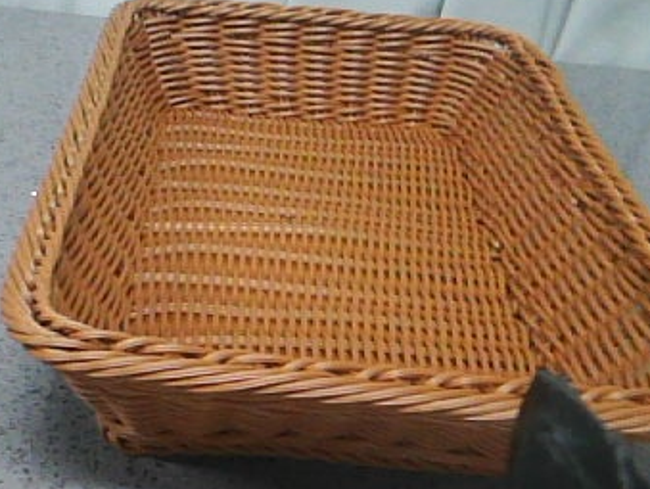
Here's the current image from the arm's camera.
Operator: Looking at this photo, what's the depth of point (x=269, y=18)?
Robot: Its depth is about 543 millimetres.
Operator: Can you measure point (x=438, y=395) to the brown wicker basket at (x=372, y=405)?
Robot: It comes to 19 millimetres.
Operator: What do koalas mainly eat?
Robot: Koalas mainly eat eucalyptus leaves.
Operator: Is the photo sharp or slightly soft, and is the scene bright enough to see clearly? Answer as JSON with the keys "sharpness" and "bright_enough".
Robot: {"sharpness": "slightly soft", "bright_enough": true}
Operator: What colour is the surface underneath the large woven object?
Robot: The surface is a speckled grey.
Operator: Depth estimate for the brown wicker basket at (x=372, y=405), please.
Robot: Maybe 277 millimetres.
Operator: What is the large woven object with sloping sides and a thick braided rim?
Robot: A wicker basket
